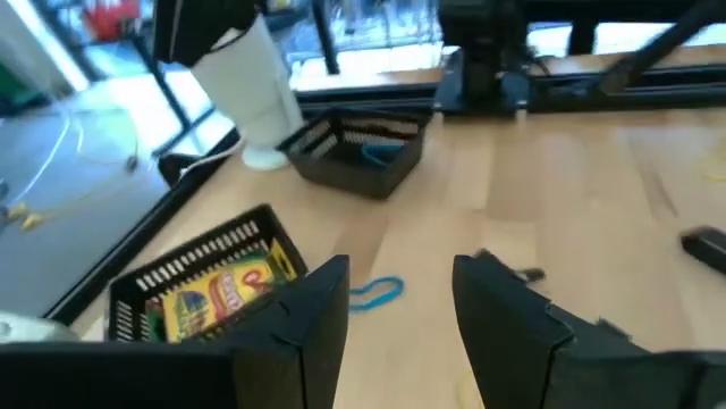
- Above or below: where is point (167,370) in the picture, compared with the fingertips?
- Below.
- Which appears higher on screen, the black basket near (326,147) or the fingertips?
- The black basket near (326,147).
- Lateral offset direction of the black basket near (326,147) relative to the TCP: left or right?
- Left.
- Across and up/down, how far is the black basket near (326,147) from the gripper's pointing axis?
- Left by 6.6 centimeters / down by 3.7 centimeters.
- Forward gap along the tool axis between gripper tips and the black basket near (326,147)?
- 39.8 centimeters.
